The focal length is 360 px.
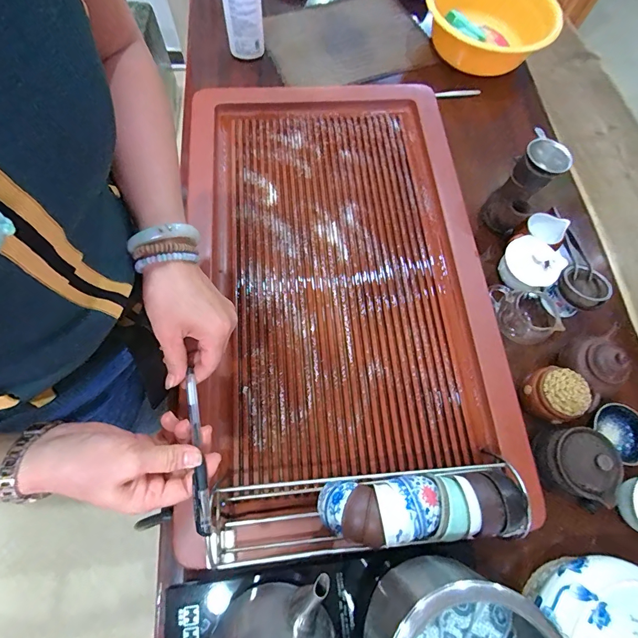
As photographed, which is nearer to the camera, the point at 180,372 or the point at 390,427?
the point at 180,372

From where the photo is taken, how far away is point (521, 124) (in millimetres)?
765

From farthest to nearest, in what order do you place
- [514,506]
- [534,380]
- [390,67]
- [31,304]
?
[390,67] > [534,380] > [514,506] > [31,304]

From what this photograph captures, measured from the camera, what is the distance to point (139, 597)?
1.01 m

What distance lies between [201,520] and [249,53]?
85.3 cm

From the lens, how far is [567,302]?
1.900 ft

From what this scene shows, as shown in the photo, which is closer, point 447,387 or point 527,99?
point 447,387

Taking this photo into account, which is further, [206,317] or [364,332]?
[364,332]

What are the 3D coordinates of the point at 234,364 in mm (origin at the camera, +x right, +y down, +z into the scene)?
(-123, 66, 518)

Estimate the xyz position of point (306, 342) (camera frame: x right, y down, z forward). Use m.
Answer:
(-0.018, 0.035, 0.532)

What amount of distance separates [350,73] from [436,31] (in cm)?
20.4

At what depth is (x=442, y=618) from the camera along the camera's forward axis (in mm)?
333

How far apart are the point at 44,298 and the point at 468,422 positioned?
0.50m

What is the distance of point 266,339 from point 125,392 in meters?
0.22

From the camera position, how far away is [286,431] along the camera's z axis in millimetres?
490

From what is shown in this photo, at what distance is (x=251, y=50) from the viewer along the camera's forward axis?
74.1cm

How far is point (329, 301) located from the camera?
1.831ft

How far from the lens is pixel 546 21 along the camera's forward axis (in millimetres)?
763

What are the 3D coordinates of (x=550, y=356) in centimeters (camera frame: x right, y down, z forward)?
(37.0, 6.0, 57.3)

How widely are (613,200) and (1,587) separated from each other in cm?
219.7

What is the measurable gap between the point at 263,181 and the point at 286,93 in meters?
0.25

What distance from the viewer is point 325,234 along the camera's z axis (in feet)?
1.96

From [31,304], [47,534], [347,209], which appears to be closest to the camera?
[31,304]
